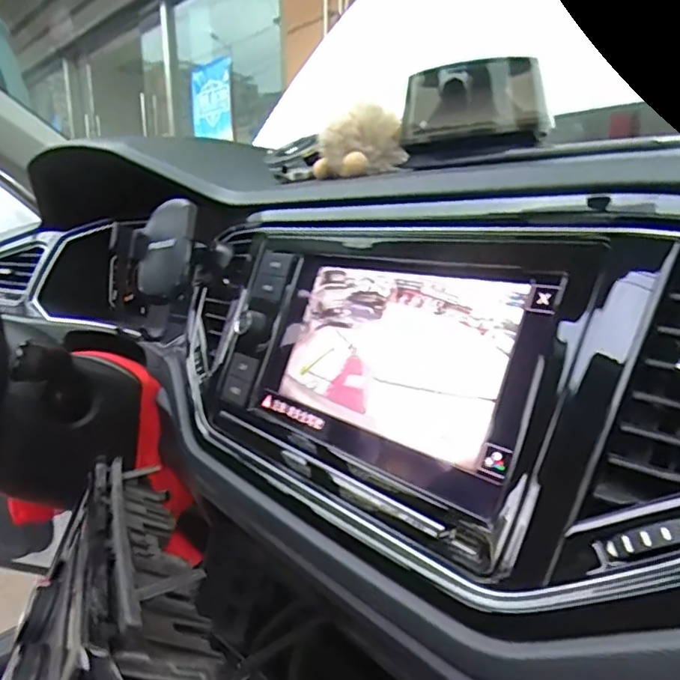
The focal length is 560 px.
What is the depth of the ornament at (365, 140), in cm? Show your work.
Opposite edges: (315, 162), (405, 161)
Physical size ~ 6.6 cm
Size in pixels = sqrt((405 - 315)**2 + (162 - 161)**2) = 90 px
Depth = focal length * physical size / size in pixels = 560 * 6.6 / 90 = 41.1 cm
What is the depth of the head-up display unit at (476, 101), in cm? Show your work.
Opposite edges: (401, 118), (545, 99)
Physical size ~ 9.1 cm
Size in pixels = sqrt((545 - 401)**2 + (118 - 99)**2) = 145 px
Depth = focal length * physical size / size in pixels = 560 * 9.1 / 145 = 35.1 cm
